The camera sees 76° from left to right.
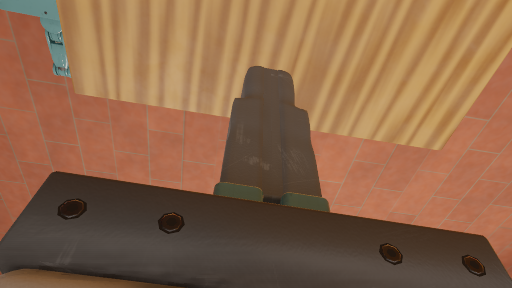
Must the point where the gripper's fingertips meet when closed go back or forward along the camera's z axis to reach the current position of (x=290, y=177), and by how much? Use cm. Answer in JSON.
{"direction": "back", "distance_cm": 6.2}

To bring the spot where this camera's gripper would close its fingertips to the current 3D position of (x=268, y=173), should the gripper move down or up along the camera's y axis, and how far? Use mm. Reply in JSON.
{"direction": "down", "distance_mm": 31}

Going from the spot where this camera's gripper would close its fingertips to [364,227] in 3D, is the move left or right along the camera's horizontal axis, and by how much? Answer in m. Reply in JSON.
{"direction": "right", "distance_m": 0.019}

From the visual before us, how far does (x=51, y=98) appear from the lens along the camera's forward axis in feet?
4.828

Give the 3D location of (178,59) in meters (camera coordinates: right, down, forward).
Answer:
(-0.109, -0.119, 0.462)

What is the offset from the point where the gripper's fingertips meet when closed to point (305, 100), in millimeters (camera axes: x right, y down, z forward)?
(71, -43, 347)

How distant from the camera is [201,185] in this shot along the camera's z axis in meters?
1.795

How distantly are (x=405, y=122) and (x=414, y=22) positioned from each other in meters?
0.159

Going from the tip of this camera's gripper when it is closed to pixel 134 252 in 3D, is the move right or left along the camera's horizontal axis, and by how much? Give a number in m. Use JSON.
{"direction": "left", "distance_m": 0.024}

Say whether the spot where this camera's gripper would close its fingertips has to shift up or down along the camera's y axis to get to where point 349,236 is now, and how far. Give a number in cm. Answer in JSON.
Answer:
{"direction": "down", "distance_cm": 4.1}

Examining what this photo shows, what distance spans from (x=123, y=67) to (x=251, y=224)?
467mm

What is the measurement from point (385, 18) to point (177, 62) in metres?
0.283

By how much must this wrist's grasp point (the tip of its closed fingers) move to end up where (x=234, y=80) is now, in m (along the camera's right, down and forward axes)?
(-0.035, -0.070, 0.329)

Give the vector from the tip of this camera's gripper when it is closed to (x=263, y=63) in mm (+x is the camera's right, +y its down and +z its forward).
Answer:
(7, -91, 311)

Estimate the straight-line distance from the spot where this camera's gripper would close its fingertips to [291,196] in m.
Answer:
0.077

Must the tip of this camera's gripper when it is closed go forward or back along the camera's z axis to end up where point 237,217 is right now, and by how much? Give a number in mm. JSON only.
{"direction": "back", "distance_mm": 87}

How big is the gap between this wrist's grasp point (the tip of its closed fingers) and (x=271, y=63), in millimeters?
324

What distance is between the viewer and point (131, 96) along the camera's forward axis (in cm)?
50.2

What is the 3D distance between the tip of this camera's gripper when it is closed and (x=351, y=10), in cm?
32.3

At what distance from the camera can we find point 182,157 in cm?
167.1
